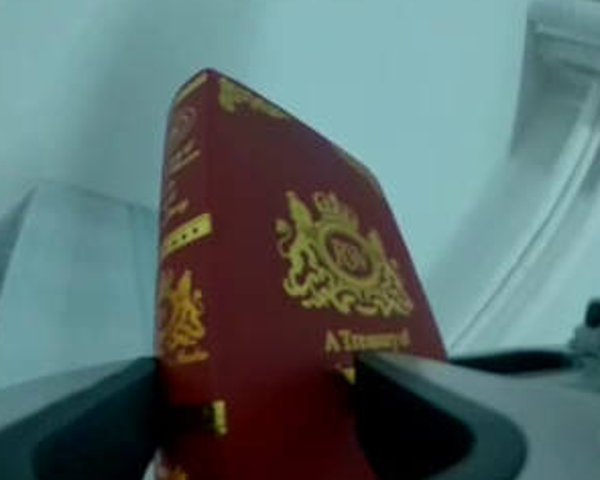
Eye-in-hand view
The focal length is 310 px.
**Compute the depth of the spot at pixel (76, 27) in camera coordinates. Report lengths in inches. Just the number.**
12.3

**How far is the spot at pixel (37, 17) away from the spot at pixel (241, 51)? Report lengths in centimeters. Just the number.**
34.5

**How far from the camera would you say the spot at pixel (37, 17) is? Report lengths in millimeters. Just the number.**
272

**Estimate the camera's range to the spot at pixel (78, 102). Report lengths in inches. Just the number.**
14.7

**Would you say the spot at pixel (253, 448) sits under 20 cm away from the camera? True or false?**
true

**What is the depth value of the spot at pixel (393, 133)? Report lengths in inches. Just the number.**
33.0

